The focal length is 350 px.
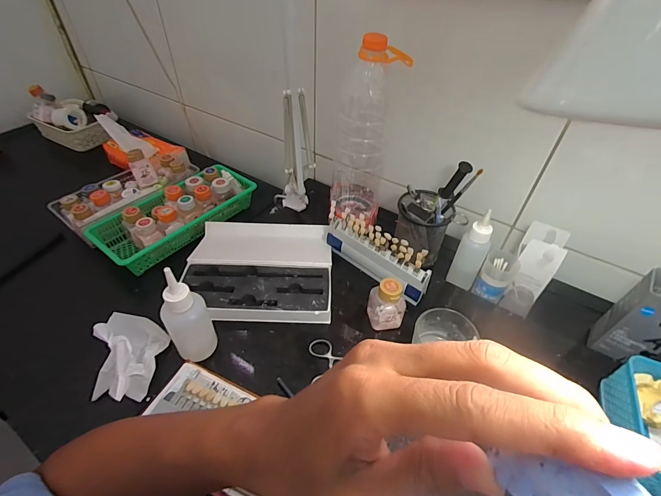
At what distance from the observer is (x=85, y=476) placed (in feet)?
0.787

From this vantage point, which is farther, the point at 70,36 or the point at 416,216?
the point at 70,36

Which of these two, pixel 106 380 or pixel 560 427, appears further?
pixel 106 380

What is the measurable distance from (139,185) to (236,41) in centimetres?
43.4

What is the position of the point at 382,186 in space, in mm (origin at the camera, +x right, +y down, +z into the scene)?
(89, -104, 587)

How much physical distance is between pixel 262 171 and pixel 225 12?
397 millimetres

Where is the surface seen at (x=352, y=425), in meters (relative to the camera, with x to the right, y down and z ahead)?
(0.008, 0.064, 0.125)

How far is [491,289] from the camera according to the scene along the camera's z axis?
51.0cm

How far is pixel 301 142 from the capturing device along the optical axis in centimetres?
56.1

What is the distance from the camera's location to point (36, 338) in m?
0.689

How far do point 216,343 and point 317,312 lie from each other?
0.133m

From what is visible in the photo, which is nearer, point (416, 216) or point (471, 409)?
point (471, 409)

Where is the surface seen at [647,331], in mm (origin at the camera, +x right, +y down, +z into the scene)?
(376, 99, 411)

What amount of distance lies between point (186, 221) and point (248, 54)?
0.481m

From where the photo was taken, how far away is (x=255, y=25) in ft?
2.752

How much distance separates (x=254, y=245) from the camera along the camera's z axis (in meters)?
0.580

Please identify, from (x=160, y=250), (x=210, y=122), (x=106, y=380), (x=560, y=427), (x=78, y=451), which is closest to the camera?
(x=560, y=427)

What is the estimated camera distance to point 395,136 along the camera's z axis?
1.793 feet

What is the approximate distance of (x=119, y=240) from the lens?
2.119 ft

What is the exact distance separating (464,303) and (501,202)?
0.610ft

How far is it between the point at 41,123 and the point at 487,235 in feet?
3.388

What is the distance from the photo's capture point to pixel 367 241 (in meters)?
0.523

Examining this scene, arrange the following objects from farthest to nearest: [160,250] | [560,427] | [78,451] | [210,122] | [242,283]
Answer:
[210,122] > [160,250] > [242,283] > [78,451] > [560,427]
